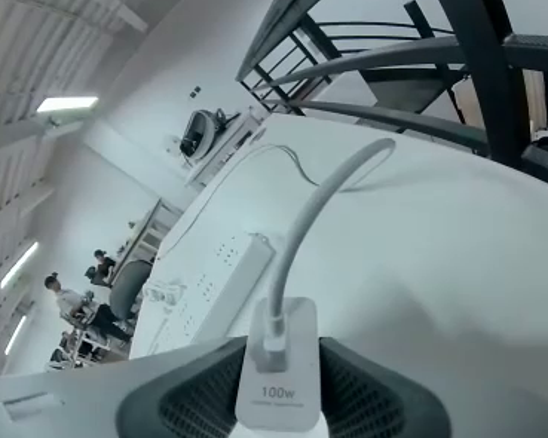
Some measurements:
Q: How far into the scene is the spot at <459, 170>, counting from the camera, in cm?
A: 12 centimetres
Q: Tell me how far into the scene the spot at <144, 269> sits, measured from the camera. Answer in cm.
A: 135 centimetres
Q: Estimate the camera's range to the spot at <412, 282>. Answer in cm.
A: 11 centimetres
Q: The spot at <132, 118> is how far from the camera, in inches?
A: 126 inches
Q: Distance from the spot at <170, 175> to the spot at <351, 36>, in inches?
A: 135 inches
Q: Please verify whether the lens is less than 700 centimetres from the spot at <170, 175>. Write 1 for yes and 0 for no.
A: 1
